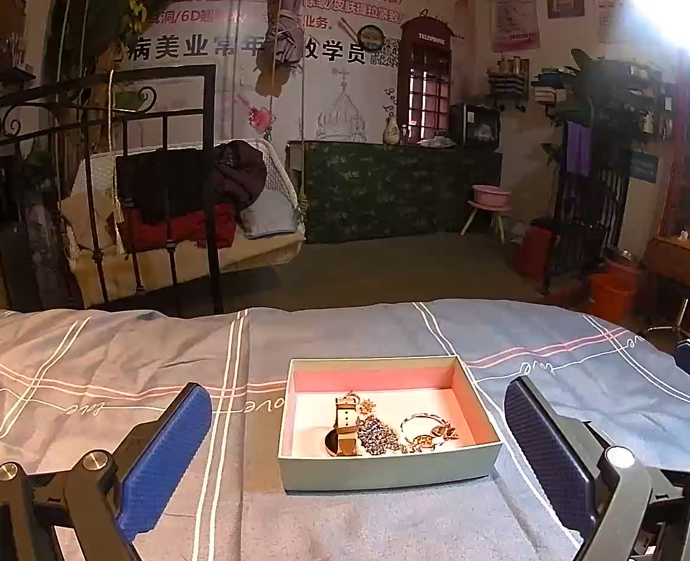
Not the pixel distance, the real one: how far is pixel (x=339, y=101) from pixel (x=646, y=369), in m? roughly 2.902 metres
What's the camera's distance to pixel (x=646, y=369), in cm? roughly 43.6 centimetres
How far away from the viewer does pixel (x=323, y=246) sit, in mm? roughly 2662 millimetres
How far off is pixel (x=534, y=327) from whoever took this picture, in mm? roughly 572 millimetres
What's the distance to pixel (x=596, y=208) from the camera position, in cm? roughly 220.1 centimetres
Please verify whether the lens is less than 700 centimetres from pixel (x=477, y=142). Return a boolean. true
